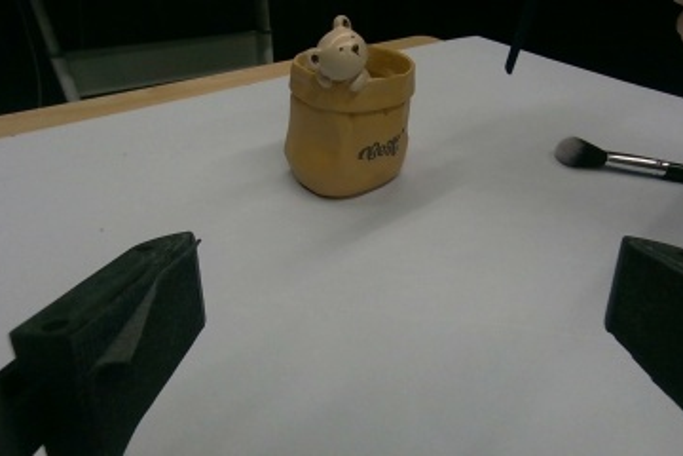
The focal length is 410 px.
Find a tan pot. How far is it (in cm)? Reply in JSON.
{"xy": [346, 130], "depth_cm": 24.3}
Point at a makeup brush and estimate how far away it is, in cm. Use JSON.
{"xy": [579, 154], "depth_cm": 32.1}
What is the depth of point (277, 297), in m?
0.20
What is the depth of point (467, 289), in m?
0.22
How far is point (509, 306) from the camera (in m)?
0.21
